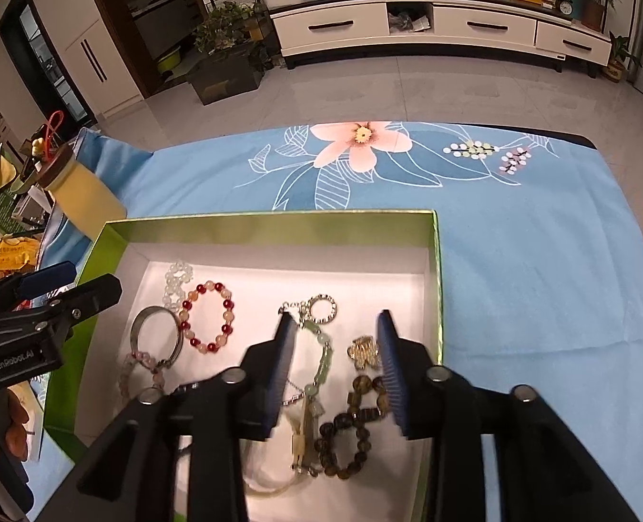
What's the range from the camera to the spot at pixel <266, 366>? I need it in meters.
The distance between the lens and the spot at pixel <266, 366> is 0.087 meters.
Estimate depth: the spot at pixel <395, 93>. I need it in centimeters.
The range from the camera to the spot at pixel <395, 93> is 111.1 centimeters.
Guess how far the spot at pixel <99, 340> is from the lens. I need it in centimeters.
The estimated depth of the spot at pixel <99, 340> from the camera is 20.8 centimeters.
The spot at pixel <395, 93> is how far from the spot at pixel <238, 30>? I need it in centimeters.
The 3D distance between the spot at pixel <238, 30> and the spot at pixel <395, 93> comes to 106.4 centimeters.
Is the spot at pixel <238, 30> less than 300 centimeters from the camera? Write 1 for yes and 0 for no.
1
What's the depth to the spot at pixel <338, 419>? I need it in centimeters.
From the viewpoint of this photo, the spot at pixel <338, 419> is 16.1 centimeters away.
